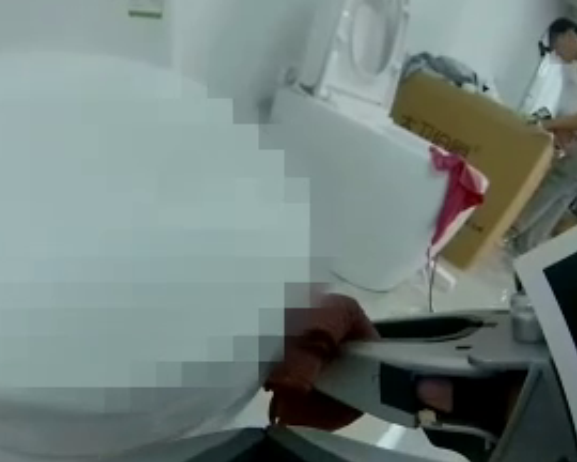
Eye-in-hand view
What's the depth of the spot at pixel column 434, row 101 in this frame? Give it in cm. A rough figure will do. ~127 centimeters.
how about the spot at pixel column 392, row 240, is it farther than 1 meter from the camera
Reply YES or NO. NO.
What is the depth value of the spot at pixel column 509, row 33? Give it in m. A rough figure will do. ~2.11 meters.
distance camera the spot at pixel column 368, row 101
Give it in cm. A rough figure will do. ~104 centimeters.
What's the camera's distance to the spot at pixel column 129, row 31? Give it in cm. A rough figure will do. ~43 centimeters.
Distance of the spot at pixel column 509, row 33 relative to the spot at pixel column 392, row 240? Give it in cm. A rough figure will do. ~254 centimeters.
